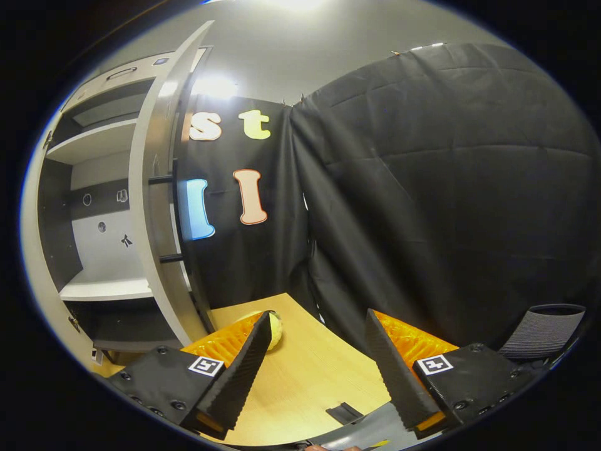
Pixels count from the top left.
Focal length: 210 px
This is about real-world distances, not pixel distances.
The straight-line distance between the spot at pixel (394, 329) and the spot at pixel (308, 359) is 579 millimetres.
The spot at pixel (394, 329) has a depth from the camera of 101 millimetres.
The estimated depth of the spot at pixel (290, 336) from the camera is 629 millimetres.
Seen from the camera, the spot at pixel (268, 260) lies at a depth of 1035 millimetres.
